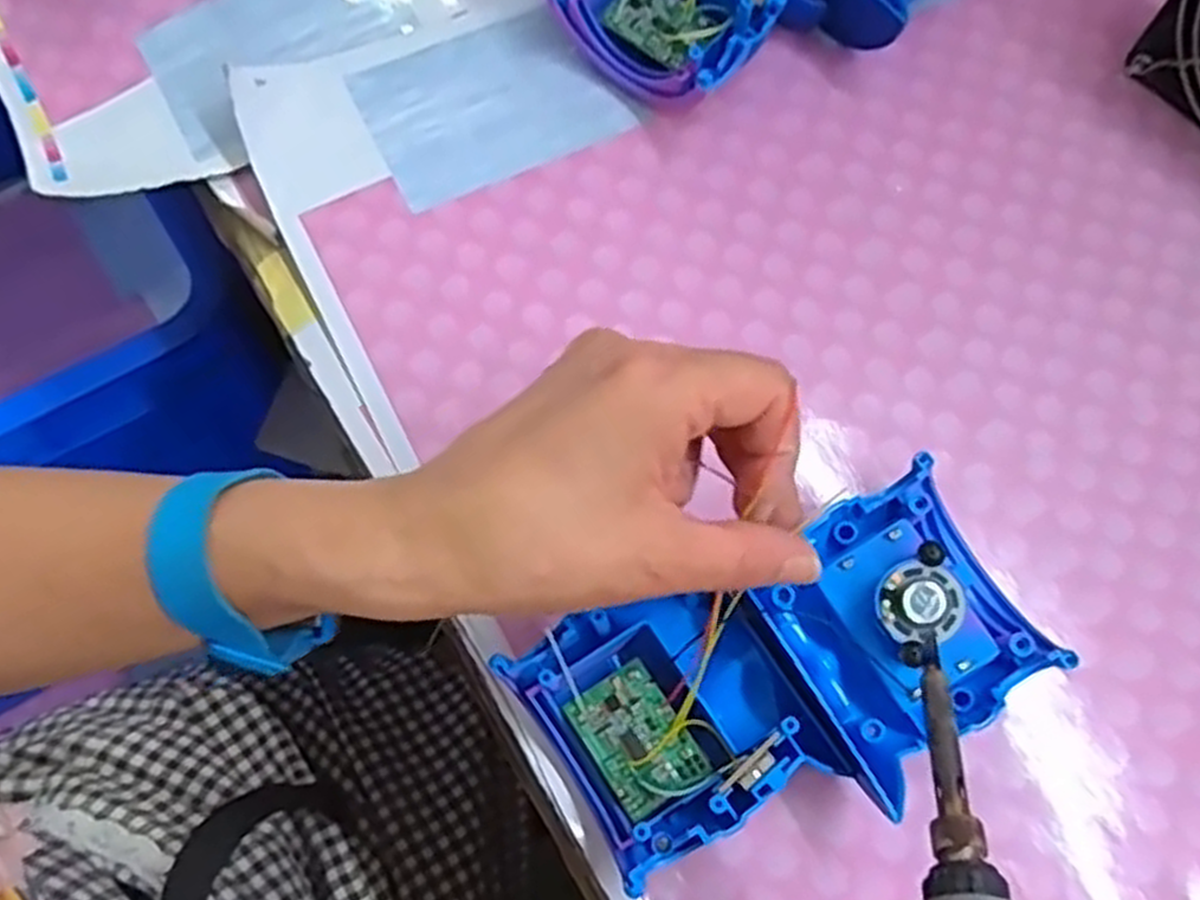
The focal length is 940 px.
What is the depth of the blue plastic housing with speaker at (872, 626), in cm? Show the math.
Edge pixels: (822, 513), (980, 730)
Actual span ≈ 8.7 cm
Span in the image = sqrt((980 - 822)^2 + (730 - 513)^2) = 268 px
Depth = focal length * actual span / span in the image = 940 * 8.7 / 268 = 30.5 cm
